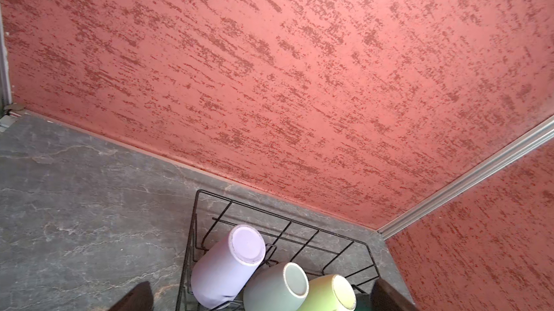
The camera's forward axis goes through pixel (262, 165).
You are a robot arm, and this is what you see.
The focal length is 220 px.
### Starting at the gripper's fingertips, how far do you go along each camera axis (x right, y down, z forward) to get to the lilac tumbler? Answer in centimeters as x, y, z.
-5.1, 8.6, 22.0

